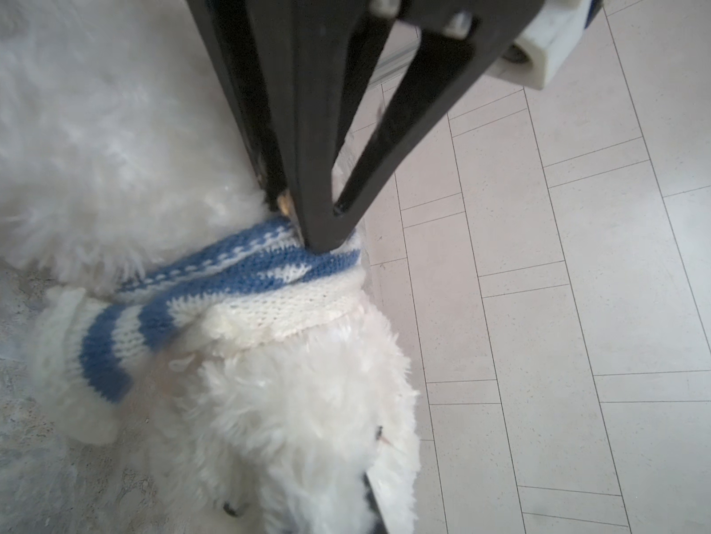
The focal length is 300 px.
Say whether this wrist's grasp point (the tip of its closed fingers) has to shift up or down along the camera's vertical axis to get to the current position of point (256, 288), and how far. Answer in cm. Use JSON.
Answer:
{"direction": "up", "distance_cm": 5.1}

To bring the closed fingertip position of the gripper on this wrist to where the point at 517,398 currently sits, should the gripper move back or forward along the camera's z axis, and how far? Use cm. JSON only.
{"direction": "forward", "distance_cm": 44.4}

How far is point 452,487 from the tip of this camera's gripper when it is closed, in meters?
0.582

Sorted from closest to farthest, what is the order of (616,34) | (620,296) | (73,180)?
1. (73,180)
2. (620,296)
3. (616,34)

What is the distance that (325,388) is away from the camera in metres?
0.076

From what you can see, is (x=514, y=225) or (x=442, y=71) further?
(x=514, y=225)

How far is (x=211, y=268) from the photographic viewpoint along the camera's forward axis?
0.239ft

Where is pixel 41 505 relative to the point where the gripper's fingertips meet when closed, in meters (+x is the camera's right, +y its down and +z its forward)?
(-0.130, 0.043, 0.023)

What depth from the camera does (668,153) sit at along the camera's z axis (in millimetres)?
527

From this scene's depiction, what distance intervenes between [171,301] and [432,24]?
0.265 feet

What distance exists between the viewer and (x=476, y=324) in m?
0.576

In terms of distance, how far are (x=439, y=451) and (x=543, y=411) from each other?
187 mm

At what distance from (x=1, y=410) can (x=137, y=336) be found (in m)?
0.113

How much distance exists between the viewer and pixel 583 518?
1.558ft

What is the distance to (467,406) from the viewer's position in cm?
55.7

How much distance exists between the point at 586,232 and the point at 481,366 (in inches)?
10.58

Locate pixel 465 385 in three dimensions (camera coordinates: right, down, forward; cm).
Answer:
(20.0, 20.6, 56.4)

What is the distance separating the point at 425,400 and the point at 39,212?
2.011ft

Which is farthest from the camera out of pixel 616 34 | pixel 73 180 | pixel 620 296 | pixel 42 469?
pixel 616 34

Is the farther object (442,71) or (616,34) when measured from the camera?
(616,34)

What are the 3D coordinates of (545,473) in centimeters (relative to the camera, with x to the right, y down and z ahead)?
(30.7, 31.4, 50.1)

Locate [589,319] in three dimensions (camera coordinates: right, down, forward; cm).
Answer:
(37.2, 8.1, 52.0)

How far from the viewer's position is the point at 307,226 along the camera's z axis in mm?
82

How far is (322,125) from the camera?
0.211ft

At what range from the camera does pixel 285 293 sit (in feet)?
0.260

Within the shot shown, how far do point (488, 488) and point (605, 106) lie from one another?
63.7 cm
